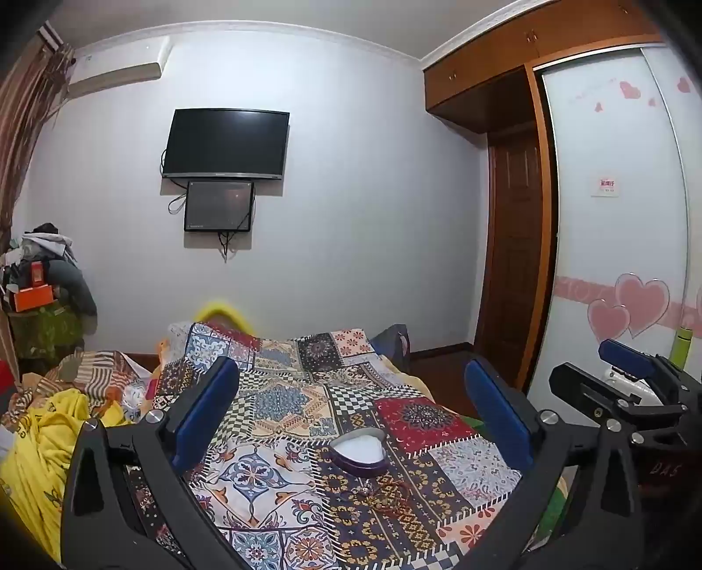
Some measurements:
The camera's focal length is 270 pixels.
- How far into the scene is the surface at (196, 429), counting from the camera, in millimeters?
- 69 millimeters.
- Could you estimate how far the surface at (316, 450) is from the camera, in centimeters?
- 40.5 centimeters.
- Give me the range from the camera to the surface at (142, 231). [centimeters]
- 119.7 centimeters.
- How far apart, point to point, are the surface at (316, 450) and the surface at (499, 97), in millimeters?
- 2062 millimeters.
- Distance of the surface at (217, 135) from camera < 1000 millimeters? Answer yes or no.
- No.
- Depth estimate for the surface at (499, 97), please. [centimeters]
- 128.7 centimeters.
